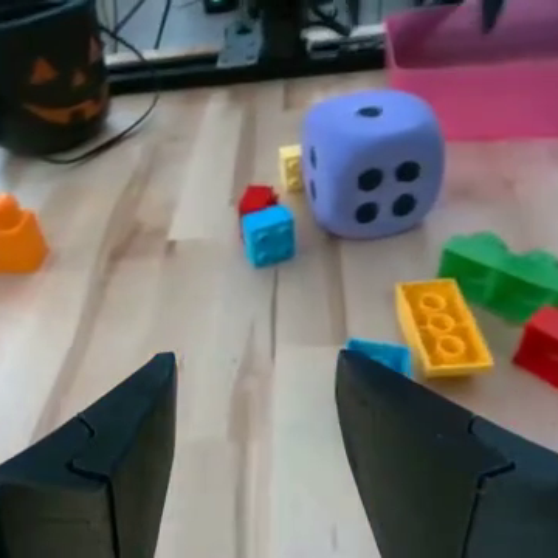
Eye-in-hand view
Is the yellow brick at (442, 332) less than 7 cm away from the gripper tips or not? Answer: No.
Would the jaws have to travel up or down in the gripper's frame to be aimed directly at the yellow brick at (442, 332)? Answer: Down.
